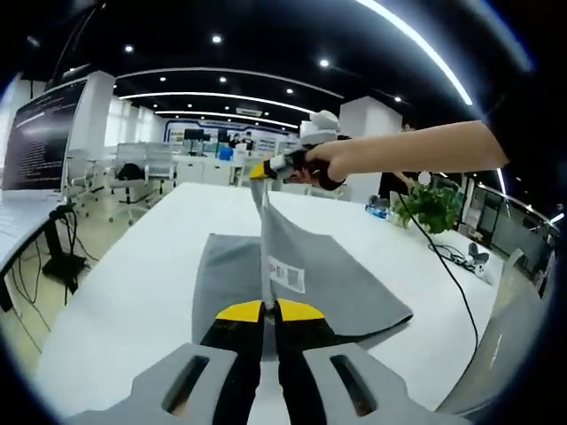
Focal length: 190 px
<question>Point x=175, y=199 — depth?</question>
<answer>0.68 m, roughly.</answer>
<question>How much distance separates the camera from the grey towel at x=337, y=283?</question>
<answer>Somewhere near 0.35 m.</answer>
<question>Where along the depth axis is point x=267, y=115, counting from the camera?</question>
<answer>Depth: 5.51 m.</answer>
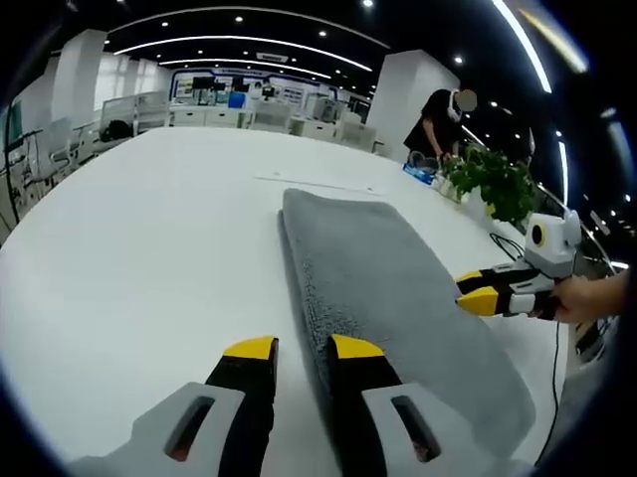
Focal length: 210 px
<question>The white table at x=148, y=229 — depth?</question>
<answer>0.17 m, roughly.</answer>
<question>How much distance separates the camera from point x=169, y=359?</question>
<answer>Somewhere near 0.09 m.</answer>
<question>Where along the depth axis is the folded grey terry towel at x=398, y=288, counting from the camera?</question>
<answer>Depth: 0.17 m.</answer>
